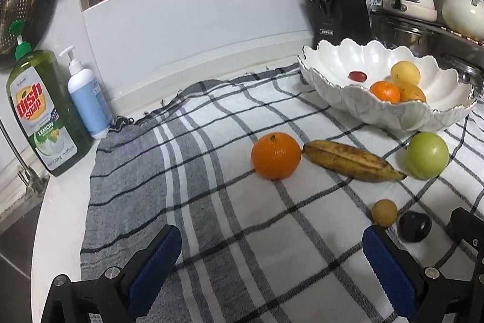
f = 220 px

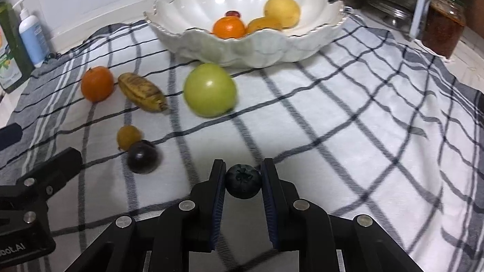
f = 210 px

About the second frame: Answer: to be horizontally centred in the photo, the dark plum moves right.
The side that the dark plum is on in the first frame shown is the right.
